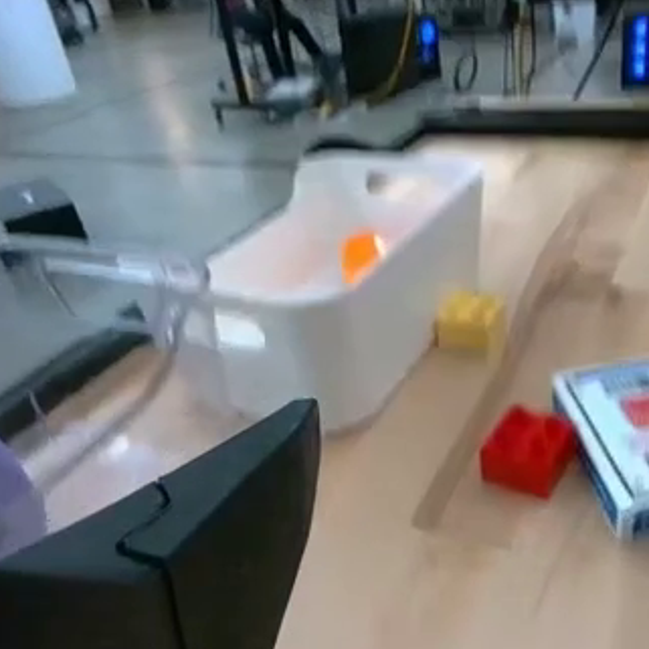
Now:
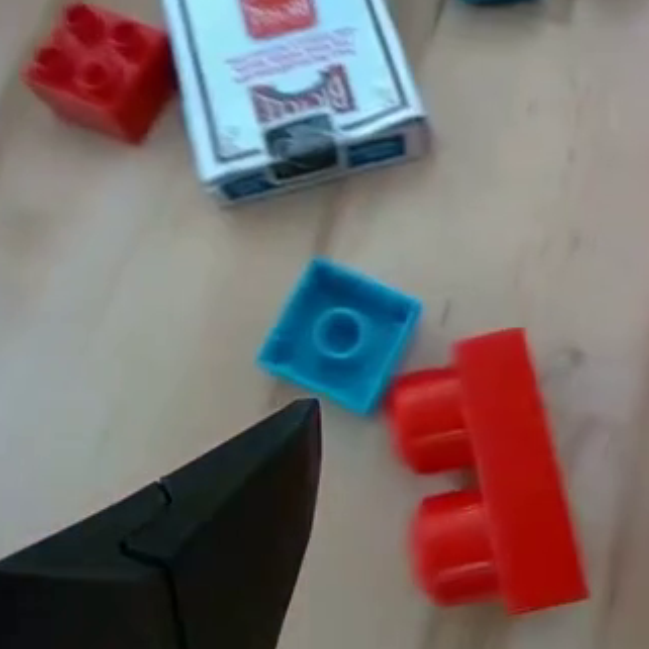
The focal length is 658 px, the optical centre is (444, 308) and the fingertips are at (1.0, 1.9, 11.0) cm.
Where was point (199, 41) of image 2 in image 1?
[598, 427]
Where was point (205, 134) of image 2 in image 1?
[615, 479]
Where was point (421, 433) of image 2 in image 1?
out of view
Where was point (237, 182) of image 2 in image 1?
[645, 512]
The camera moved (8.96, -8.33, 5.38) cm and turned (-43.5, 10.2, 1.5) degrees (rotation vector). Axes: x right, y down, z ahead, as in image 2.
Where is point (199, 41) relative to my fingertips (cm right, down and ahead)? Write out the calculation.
Match in image 1: (598, 427)
Lens distortion: small
Without the rotation = (598, 427) rotated by (43.5, -10.2, -1.5) degrees = (484, -124)
Disparity in x = 484 - 199 = 285 px
Pixels from centre = 484 - 444 = 40 px
Depth = (focal length * move right - pixels from centre * move ahead) / disparity = (658 * 8.96 - 40 * 5.38) / 285 = (5895.68 - 215.2) / 285 = 5680.48 / 285 = 19.9 cm
Right of the camera: about -7.5 cm
Down from the camera: about -8.2 cm
Offset = (right, down, depth) - fingertips = (-7.5, -8.2, 19.9) - (1.0, 1.9, 11.0) = (-8.5, -10.1, 8.9) cm
Would closing now pinch that exact spot? no
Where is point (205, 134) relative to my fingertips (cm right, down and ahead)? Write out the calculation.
Match in image 1: (615, 479)
Lens distortion: small
Without the rotation = (615, 479) rotated by (43.5, -10.2, -1.5) degrees = (497, -58)
Disparity in x = 497 - 205 = 292 px
Pixels from centre = 497 - 444 = 53 px
Depth = (focal length * move right - pixels from centre * move ahead) / disparity = (658 * 8.96 - 53 * 5.38) / 292 = (5895.68 - 285.14) / 292 = 5610.54 / 292 = 19.2 cm
Right of the camera = (x - centre x) * depth / focal length = (205 - 444) * 19.2 / 658 = -7.0 cm
Down from the camera = (y - centre y) * depth / focal length = (134 - 308) * 19.2 / 658 = -5.1 cm
Offset = (right, down, depth) - fingertips = (-7.0, -5.1, 19.2) - (1.0, 1.9, 11.0) = (-8.0, -7.0, 8.2) cm
Would closing now pinch that exact spot? no
